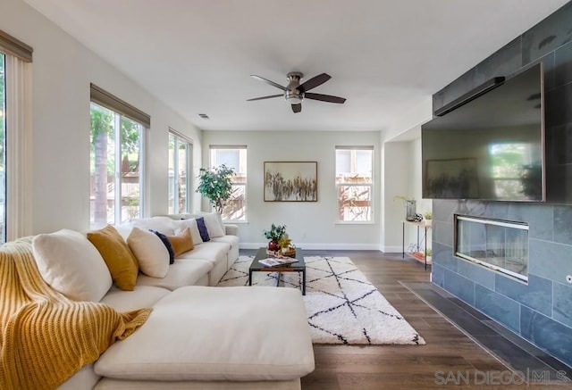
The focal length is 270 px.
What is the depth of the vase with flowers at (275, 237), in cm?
352.7
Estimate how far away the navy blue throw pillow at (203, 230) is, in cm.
389.1
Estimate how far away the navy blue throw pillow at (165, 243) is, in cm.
271.5
